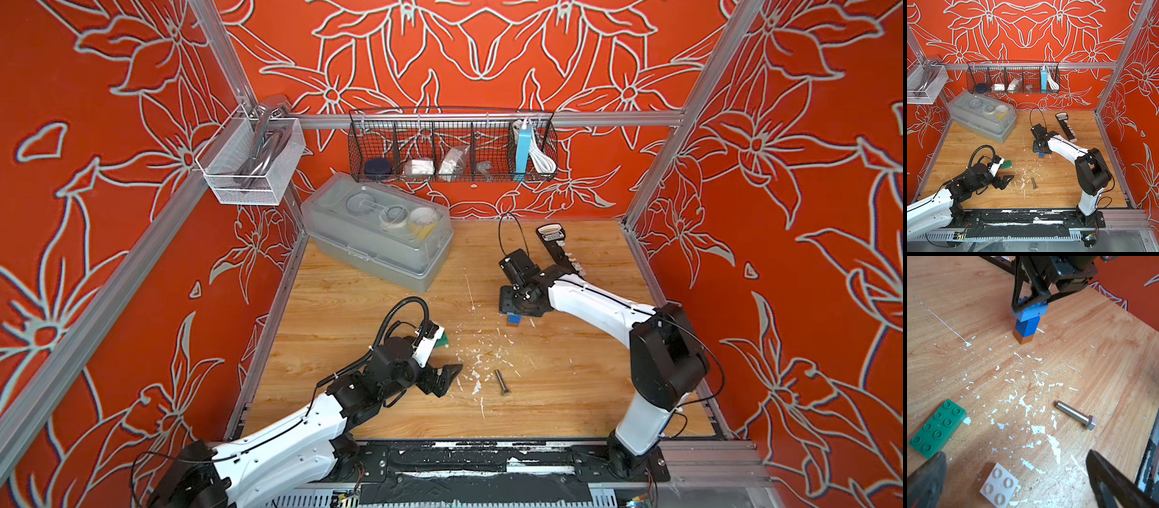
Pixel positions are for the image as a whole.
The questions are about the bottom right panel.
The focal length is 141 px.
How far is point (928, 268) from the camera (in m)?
0.386
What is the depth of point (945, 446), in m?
0.185
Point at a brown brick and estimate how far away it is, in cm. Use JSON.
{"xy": [1024, 340], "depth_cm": 30.4}
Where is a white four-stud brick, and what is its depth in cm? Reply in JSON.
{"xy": [999, 485], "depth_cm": 15.8}
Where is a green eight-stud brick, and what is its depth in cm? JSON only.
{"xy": [938, 428], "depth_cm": 17.7}
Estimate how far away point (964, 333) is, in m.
0.291
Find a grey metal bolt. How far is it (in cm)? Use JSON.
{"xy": [1075, 415], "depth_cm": 23.3}
